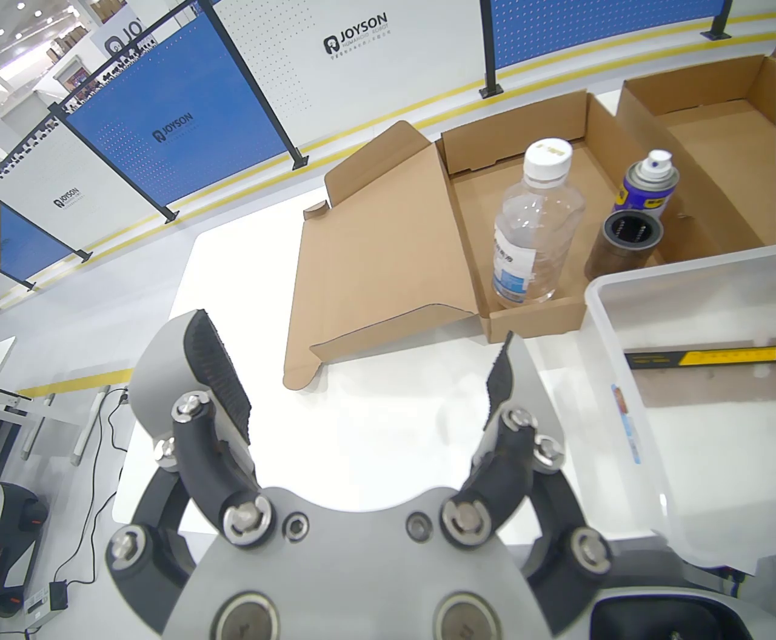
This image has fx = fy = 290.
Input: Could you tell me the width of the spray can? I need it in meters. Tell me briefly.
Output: The estimated width of the spray can is 0.046 m.
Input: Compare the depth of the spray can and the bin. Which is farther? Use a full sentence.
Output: Of the spray can and the bin, the one sitting further away is the spray can.
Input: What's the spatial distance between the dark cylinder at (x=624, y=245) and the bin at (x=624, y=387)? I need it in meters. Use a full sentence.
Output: The distance from the dark cylinder to the bin is 0.144 m.
